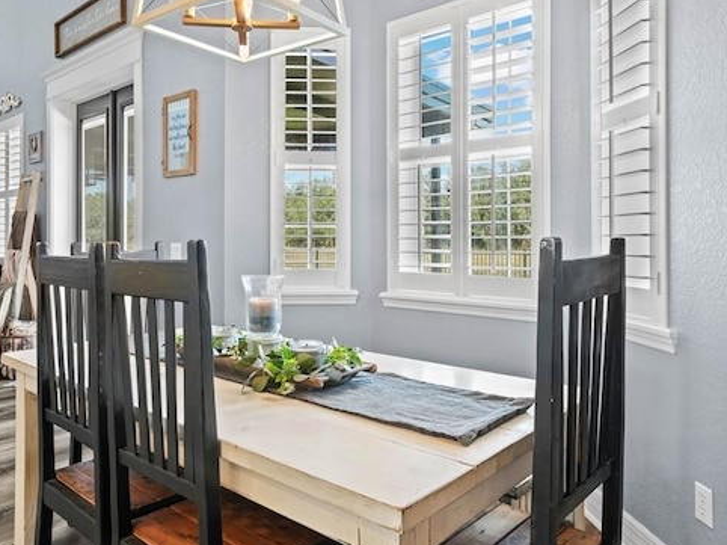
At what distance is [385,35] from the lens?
331 centimetres

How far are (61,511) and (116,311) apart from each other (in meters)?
0.70

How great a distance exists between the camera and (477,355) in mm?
3040

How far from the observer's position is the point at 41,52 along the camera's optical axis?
16.0ft

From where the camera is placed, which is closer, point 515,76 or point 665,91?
point 665,91

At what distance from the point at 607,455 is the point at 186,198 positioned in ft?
9.41

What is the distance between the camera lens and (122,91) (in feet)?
14.2

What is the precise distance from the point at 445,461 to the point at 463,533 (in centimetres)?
37

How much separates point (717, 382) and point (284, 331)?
7.16 feet

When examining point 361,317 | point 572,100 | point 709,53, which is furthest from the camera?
point 361,317

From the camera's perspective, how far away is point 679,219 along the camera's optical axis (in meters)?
1.98

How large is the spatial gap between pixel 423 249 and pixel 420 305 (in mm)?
312

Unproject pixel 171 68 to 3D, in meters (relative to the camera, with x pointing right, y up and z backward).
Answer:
(-1.26, 1.33, -3.61)

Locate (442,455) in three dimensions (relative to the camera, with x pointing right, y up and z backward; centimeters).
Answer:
(16, -38, -121)

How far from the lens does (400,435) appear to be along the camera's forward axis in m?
1.33

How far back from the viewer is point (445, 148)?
3110 mm

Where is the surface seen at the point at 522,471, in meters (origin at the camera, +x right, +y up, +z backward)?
(0.36, -0.46, -1.37)

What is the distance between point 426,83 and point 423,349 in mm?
1480

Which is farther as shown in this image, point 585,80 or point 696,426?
point 585,80

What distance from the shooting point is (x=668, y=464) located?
207 centimetres

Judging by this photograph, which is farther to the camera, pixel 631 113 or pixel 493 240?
pixel 493 240

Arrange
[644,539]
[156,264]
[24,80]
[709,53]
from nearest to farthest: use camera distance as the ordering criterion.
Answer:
[156,264]
[709,53]
[644,539]
[24,80]

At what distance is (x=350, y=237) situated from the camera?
340cm
